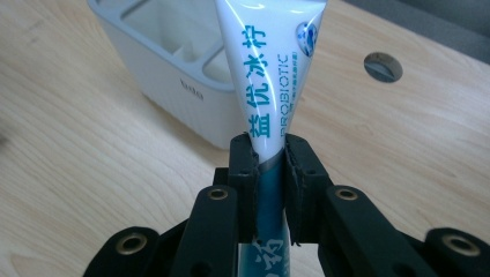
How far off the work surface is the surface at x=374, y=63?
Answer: 0.0 cm
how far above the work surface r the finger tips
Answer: 13.8 cm
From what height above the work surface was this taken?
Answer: 24.2 cm
